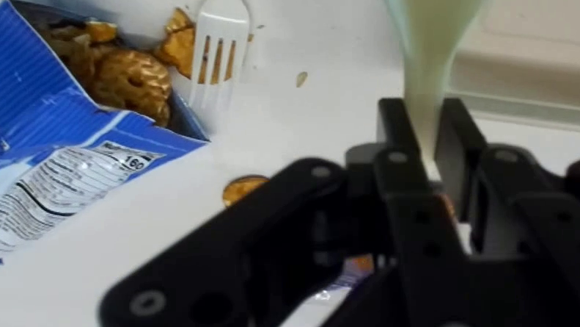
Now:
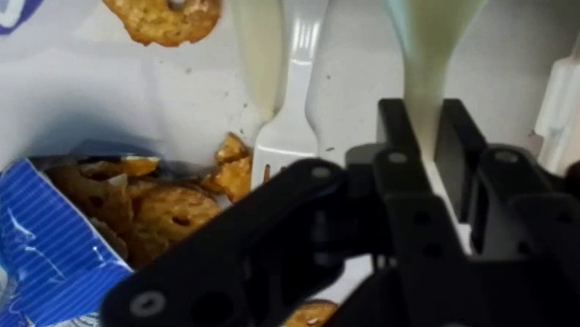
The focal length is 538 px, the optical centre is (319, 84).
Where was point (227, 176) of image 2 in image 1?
[175, 46]
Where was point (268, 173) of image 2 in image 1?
[209, 45]
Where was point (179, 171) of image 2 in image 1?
[136, 43]
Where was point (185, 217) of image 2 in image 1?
[138, 78]
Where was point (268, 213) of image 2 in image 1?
on the gripper
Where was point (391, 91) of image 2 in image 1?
out of view
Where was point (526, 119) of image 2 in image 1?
hidden
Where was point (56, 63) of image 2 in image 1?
out of view
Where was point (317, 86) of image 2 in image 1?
out of view
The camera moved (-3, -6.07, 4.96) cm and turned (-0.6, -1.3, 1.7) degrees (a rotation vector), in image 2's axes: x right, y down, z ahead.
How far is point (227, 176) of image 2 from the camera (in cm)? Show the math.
Match in image 1: (175, 46)
Lens distortion: small
Corrected for the turn = (175, 46) rotated by (0.6, 1.3, -1.7) degrees = (187, 45)
Parallax in y = 45 − 176 = -131 px
Pixels from centre = 45 − 84 = -39 px
Depth = (focal length × move down − pixels from centre × move ahead) ÷ parallax = (538 × (-6.07) − (-39) × 4.96) ÷ (-131) = (-3265.66 − (-193.44)) ÷ (-131) = -3072.22 ÷ (-131) = 23.5 cm
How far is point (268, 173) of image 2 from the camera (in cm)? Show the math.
Match in image 1: (209, 45)
Lens distortion: small
Corrected for the turn = (209, 45) rotated by (0.6, 1.3, -1.7) degrees = (220, 43)
Parallax in y = 43 − 173 = -130 px
Pixels from centre = 43 − 84 = -41 px
Depth = (focal length × move down − pixels from centre × move ahead) ÷ parallax = (538 × (-6.07) − (-41) × 4.96) ÷ (-130) = (-3265.66 − (-203.36)) ÷ (-130) = -3062.3 ÷ (-130) = 23.6 cm
